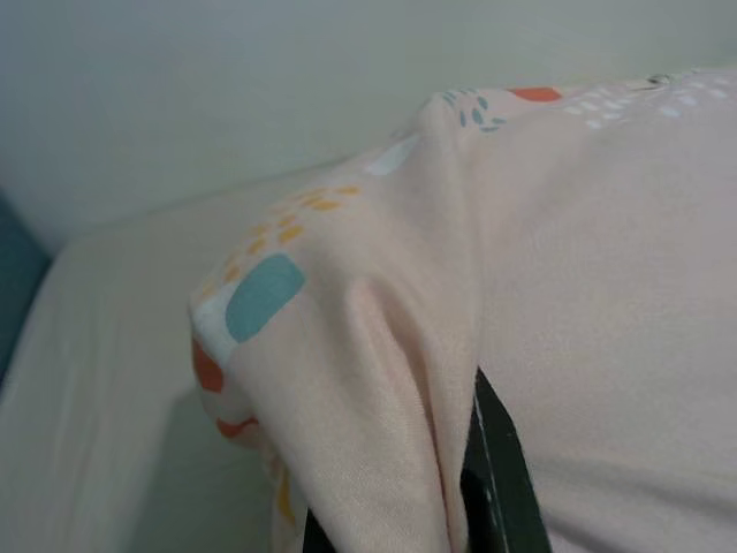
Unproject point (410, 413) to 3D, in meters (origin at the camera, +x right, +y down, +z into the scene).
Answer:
(0.005, 0.020, 0.070)

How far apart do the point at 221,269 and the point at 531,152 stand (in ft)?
0.347

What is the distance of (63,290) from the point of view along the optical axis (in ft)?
2.623

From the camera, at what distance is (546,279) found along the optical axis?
122mm

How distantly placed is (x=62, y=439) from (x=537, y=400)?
2.107ft

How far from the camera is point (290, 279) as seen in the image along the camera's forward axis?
9.7 centimetres

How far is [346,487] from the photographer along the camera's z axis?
64 millimetres

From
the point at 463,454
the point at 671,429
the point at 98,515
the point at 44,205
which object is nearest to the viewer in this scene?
the point at 463,454

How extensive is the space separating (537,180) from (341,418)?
112 mm

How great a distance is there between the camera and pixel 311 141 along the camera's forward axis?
921mm

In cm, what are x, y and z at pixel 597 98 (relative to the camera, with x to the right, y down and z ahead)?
(9.2, -7.3, 19.4)

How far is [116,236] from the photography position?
0.884 meters

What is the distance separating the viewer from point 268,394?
0.256 feet

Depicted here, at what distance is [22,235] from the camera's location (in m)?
0.829

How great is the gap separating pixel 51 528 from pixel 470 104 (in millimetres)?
588

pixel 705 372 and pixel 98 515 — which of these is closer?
pixel 705 372

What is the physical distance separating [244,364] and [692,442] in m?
0.091

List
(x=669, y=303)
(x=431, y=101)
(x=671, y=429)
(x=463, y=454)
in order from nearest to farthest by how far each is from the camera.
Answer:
1. (x=463, y=454)
2. (x=671, y=429)
3. (x=669, y=303)
4. (x=431, y=101)

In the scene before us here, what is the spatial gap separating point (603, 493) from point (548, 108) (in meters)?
0.142

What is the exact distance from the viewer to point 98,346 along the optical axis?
0.676m

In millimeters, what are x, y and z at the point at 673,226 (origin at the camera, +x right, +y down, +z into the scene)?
(90, -15, 143)

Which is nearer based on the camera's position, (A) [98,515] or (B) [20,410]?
(A) [98,515]

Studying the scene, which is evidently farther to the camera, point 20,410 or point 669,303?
point 20,410
